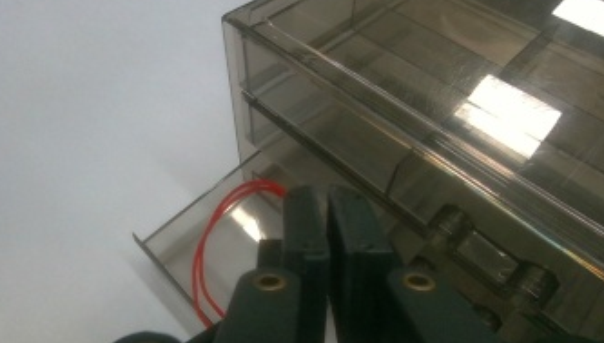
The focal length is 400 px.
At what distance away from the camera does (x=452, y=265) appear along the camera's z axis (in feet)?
0.41

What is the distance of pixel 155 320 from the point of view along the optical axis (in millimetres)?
181

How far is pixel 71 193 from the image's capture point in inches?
8.62

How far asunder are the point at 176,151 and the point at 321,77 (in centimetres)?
13.8

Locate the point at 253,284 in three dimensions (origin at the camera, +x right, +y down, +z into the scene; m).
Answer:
(-0.009, 0.020, 0.068)

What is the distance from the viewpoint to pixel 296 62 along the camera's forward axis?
0.446 ft

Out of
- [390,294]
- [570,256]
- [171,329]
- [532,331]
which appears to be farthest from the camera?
[171,329]

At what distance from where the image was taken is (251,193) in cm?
21.2

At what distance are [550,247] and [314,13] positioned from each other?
12.7 centimetres

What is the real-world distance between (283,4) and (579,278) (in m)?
0.13

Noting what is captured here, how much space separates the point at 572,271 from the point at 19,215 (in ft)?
0.82

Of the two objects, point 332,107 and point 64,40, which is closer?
point 332,107

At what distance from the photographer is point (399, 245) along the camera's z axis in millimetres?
143

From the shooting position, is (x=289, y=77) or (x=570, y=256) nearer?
(x=570, y=256)

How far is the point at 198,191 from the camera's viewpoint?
22.4 cm

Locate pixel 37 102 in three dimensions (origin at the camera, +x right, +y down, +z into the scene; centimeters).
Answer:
(-17.8, -4.6, 25.8)

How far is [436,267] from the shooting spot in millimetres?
140

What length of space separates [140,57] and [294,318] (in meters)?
0.28

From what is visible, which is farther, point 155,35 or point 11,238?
point 155,35

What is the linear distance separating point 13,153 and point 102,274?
10.7 centimetres

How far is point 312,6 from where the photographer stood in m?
0.17

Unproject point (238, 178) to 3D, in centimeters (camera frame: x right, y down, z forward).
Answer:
(-3.7, 0.4, 22.7)

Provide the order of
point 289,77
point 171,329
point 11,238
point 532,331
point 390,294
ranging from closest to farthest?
point 390,294 → point 532,331 → point 289,77 → point 171,329 → point 11,238
